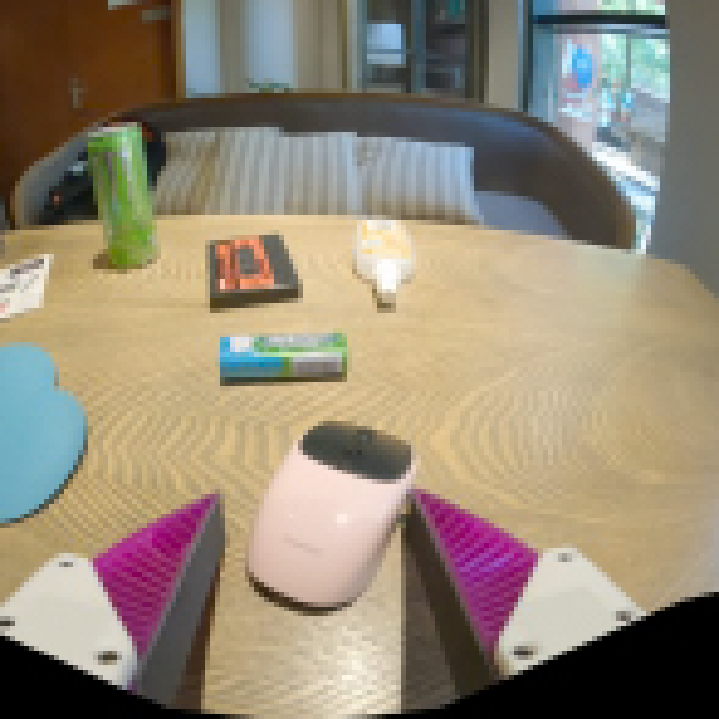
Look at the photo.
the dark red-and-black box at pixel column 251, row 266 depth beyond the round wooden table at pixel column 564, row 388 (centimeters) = 8.6
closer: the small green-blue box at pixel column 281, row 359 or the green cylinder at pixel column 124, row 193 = small green-blue box
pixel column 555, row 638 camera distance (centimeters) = 6.8
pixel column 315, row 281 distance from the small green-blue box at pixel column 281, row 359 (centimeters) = 14.0
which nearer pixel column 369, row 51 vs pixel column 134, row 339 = pixel column 134, row 339
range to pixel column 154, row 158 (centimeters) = 121.7
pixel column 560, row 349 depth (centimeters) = 32.6
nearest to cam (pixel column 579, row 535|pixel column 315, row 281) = pixel column 579, row 535
